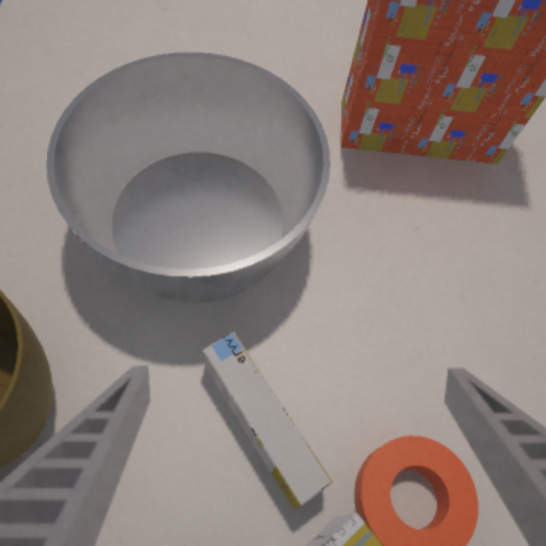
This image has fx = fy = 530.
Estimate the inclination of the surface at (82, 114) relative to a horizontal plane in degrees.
Roughly 82°
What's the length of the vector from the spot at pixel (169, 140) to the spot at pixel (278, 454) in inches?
Roughly 9 inches
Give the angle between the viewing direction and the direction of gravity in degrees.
Roughly 27°
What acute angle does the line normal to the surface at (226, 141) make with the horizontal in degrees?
Roughly 17°
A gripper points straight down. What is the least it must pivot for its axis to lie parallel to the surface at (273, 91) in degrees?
Roughly 8°
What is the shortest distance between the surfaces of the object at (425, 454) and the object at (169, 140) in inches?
Roughly 5 inches
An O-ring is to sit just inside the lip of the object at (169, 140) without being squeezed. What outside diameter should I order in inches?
Roughly 6 inches
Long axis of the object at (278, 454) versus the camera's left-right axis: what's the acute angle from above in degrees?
Roughly 56°
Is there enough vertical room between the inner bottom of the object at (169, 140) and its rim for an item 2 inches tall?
Yes
